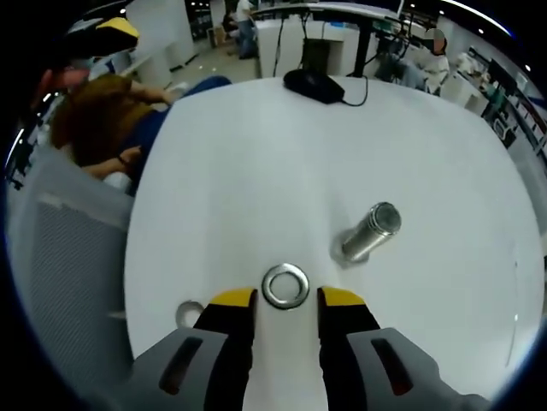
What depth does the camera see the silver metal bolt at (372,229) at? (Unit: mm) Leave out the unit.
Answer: 81
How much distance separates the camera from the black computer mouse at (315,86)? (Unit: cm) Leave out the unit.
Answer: 22.8
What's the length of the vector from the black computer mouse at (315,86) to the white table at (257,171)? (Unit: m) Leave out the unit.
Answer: 0.176
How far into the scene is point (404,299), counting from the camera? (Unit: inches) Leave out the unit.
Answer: 4.4
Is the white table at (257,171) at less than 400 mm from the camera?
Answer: yes
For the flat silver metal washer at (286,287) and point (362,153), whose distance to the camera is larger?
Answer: point (362,153)
